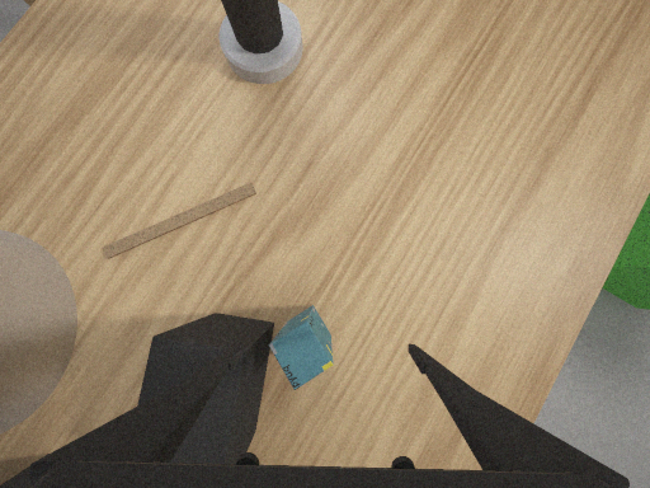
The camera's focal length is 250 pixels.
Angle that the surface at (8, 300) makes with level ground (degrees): 90
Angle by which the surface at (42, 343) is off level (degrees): 89
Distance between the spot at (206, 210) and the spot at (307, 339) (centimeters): 17.9
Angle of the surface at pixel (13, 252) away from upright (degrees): 1
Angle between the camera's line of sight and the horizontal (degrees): 84
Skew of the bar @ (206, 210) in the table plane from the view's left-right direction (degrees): 25
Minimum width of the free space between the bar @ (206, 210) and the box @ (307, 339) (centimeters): 13.3
